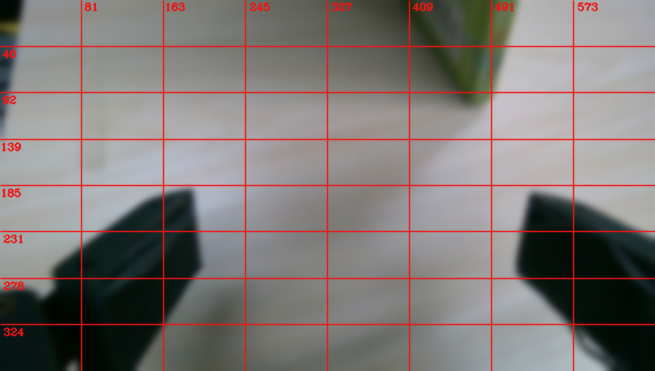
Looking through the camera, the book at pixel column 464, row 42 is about 0.151 meters away.
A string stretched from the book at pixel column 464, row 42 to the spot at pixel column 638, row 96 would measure 0.102 meters.
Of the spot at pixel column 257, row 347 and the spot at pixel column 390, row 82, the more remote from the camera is the spot at pixel column 390, row 82.
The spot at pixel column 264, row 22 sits 0.167 meters from the camera.
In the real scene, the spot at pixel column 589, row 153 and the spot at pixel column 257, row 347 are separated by 0.161 meters, point to point.
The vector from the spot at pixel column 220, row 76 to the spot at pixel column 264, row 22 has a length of 0.043 meters.
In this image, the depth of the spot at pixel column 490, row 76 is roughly 0.152 meters.
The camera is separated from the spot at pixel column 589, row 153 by 0.150 meters.
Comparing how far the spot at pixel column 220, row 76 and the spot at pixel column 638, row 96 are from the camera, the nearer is the spot at pixel column 220, row 76.
